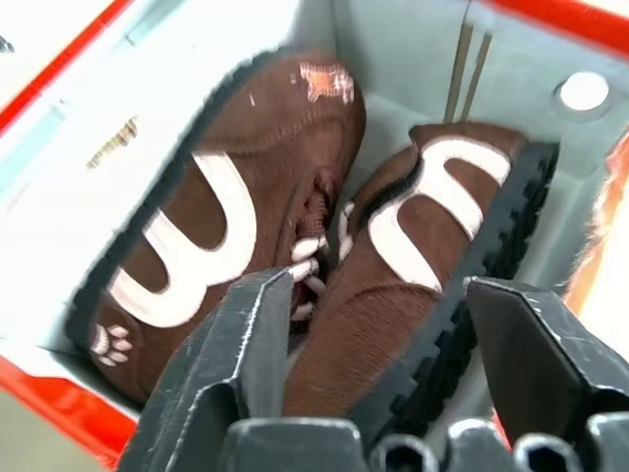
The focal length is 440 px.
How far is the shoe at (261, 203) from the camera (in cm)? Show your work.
Actual size ≈ 18.5 cm
Edges: (130, 396), (350, 75)
Apparent size = √((350 − 130)² + (396 − 75)²) = 389 px
Depth = focal length × actual size / apparent size = 440 × 18.5 / 389 = 20.9 cm
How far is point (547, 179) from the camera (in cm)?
19.7
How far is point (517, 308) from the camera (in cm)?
8.0
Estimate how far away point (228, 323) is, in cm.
7.2
